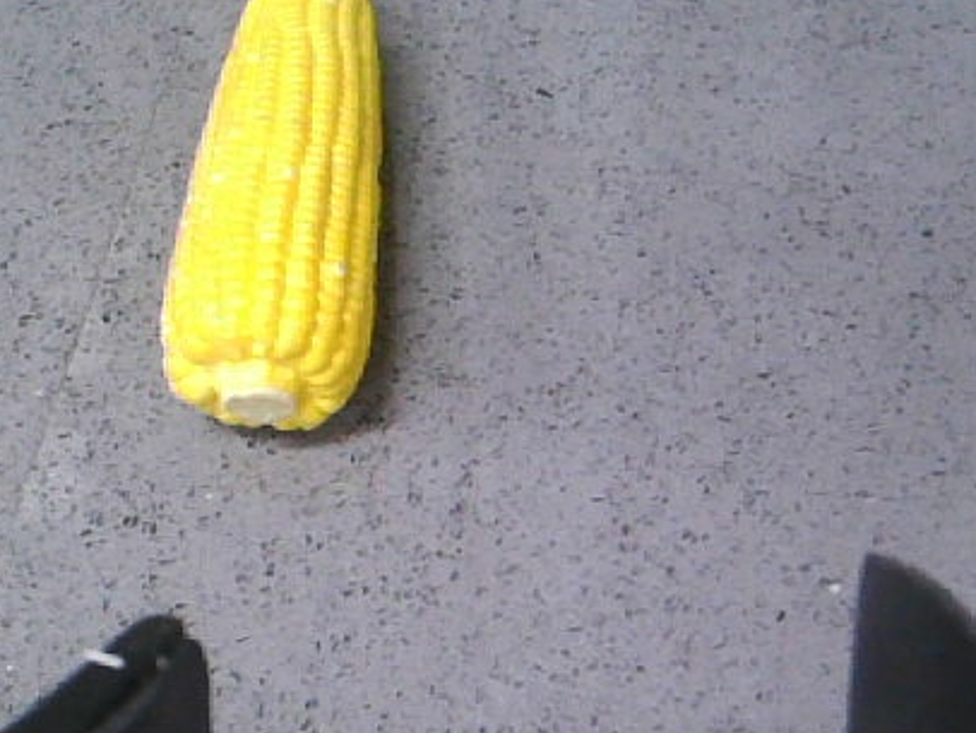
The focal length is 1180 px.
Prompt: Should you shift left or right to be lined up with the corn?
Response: left

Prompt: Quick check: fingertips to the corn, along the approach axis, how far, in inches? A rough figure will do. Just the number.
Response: 7

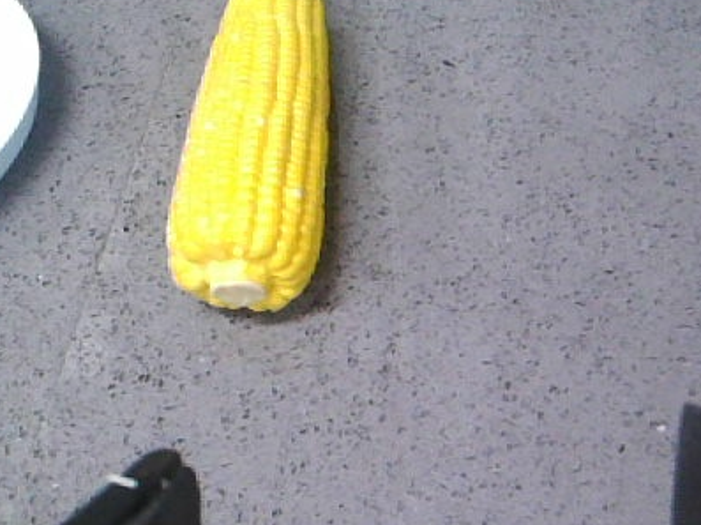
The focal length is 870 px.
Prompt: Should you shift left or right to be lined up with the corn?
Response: left

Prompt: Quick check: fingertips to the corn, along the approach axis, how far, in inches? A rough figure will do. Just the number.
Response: 7

